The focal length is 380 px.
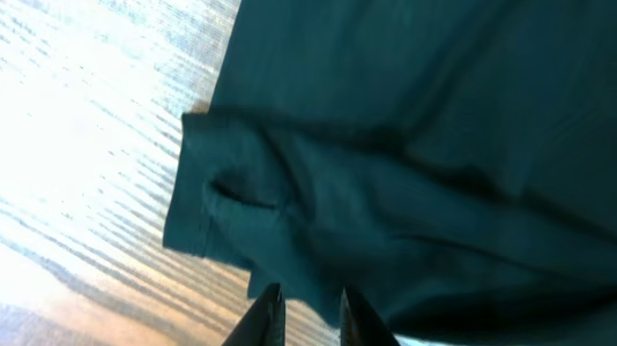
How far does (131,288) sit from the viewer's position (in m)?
0.21

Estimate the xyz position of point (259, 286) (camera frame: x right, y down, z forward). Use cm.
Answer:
(-2.6, 6.1, 20.3)

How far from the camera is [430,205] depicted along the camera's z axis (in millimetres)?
185

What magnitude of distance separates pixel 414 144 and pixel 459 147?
0.072ft

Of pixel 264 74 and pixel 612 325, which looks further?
pixel 612 325

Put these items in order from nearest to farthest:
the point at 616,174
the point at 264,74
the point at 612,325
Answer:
the point at 264,74, the point at 616,174, the point at 612,325

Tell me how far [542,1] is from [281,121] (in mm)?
122

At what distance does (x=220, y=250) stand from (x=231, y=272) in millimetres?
21

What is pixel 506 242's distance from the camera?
19.5 centimetres

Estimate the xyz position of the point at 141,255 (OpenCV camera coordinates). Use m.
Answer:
(-0.089, 0.044, 0.202)

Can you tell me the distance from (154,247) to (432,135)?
0.15 meters

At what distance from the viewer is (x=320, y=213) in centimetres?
18.5

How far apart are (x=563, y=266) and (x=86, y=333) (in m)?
0.28

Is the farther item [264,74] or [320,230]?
[320,230]

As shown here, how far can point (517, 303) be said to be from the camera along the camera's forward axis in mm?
212

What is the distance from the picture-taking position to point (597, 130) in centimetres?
17.6

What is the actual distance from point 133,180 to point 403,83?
0.14 m

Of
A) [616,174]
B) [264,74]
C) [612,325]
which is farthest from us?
[612,325]

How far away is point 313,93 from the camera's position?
0.549ft

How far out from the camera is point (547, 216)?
0.19 meters

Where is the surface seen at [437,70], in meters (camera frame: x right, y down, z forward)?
(0.057, -0.045, 0.164)

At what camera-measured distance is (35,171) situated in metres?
0.18
